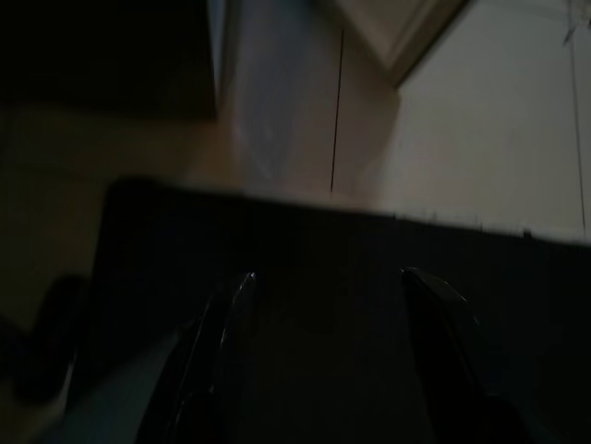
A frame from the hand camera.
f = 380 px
Q1. Verify: the spot at column 413, row 204 has smaller depth from the camera than the spot at column 449, row 15. Return JSON.
A1. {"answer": false}

Q2. Would you say the spot at column 405, row 35 or the spot at column 444, row 205 is farther from the camera? Return JSON.
A2. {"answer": "spot at column 444, row 205"}

Q3. Are the camera and the spot at column 326, row 102 separated by more than 200 centimeters? Return JSON.
A3. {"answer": false}

Q4. Where along the depth axis is the spot at column 261, row 131, counting from the camera? Answer in centimeters. Return JSON.
A4. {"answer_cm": 68.1}

